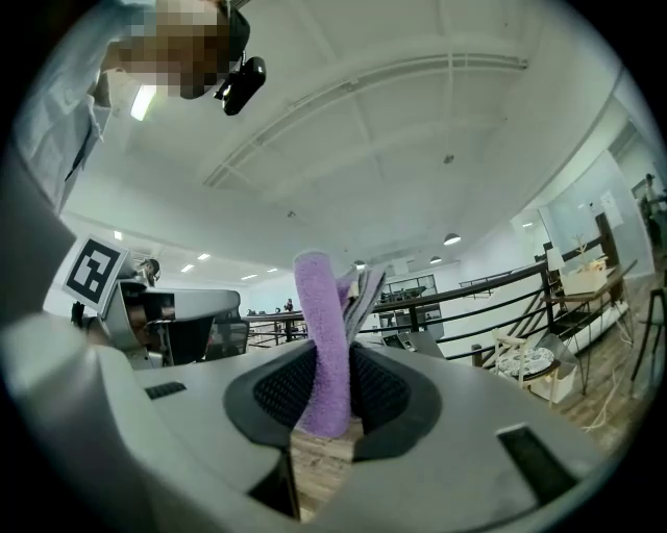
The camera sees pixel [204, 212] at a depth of 2.42 meters.
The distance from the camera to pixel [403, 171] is 2.94 meters.
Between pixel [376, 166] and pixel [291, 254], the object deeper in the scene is pixel [291, 254].
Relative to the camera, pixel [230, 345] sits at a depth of 1.29 meters.
